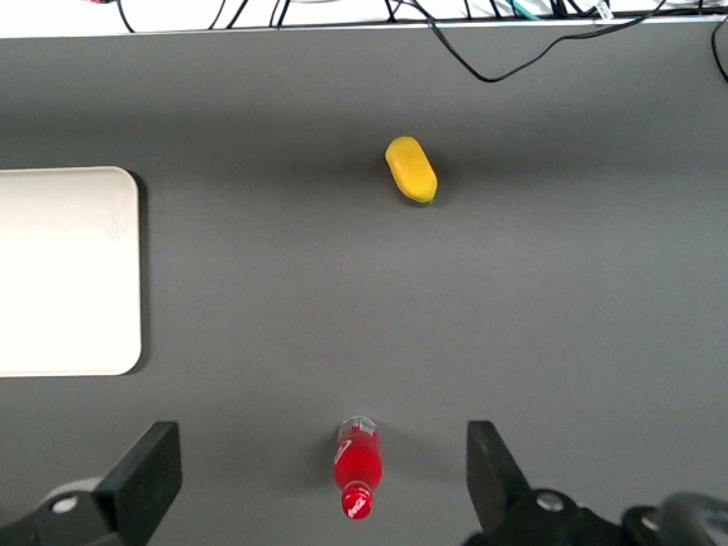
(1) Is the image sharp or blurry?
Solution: The image is mostly sharp, with objects clearly visible.
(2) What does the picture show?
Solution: A gray work surface holds a yellow oblong object, a small red bottle and a pale flat tray, with black gripper parts at the bottom and cables along the top.
(3) would the fruit at 410,169 be more than 10 cm across
(Y/N)
Solution: N.
(4) Which has more distance from the camera: the tray at 27,275 or the bottle at 358,469?
Solution: The tray.
(5) longest dimension the fruit at 410,169
Solution: 8.8 cm.
(6) I'd like to know the distance between the tray at 27,275 and the fruit at 410,169.
Solution: 51.1 cm.
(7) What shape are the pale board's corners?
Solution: The visible corners are rounded.
